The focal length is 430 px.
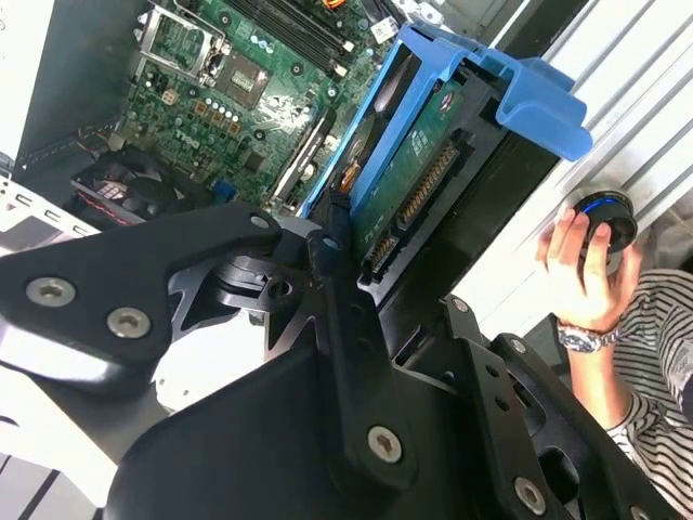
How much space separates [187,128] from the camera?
43.5 cm

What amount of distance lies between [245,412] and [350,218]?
8.7cm

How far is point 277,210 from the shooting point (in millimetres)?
472

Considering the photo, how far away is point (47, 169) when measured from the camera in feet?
1.149

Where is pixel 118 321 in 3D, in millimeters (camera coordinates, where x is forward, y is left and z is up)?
(66, 35, -10)

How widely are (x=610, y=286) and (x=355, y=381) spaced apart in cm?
46.7

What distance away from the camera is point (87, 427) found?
0.060 m

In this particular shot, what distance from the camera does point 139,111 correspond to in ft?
1.408

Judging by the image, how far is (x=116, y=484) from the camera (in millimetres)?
52

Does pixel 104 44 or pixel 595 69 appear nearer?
pixel 104 44

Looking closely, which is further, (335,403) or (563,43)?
(563,43)

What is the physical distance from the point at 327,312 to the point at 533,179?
60 millimetres

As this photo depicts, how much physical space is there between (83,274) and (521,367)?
3.96 inches

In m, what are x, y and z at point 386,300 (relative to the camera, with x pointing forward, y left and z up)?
(0.127, -0.012, -0.013)

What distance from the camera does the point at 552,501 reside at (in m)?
0.069

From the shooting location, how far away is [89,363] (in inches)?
2.39

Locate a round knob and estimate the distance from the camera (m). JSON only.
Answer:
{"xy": [607, 211], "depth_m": 0.425}

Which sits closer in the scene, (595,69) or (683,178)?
(595,69)
